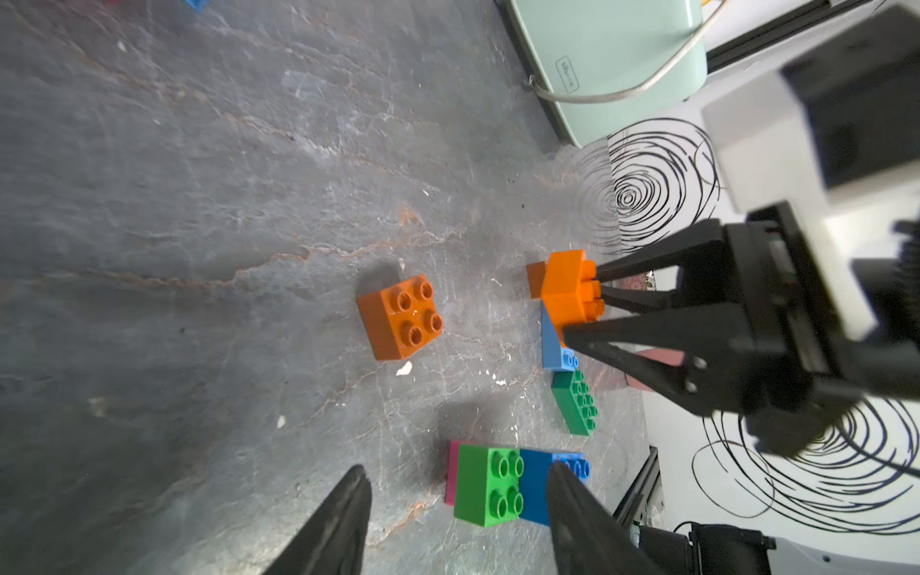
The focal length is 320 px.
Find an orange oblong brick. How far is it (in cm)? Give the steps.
Location: (404, 322)
Edges: (367, 333), (435, 308)
Size in the image = √((435 − 367)² + (333 − 308)²) = 72 px
True size ≈ 3.6 cm
Distance = focal length × true size ÷ size in the image = 320 × 3.6 ÷ 72 = 16.0 cm
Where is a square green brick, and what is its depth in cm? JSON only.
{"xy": [490, 468], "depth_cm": 15.6}
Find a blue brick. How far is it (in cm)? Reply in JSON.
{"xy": [538, 458], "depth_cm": 17.3}
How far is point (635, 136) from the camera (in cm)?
74.7
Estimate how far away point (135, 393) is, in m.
0.09
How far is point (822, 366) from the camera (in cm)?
11.4
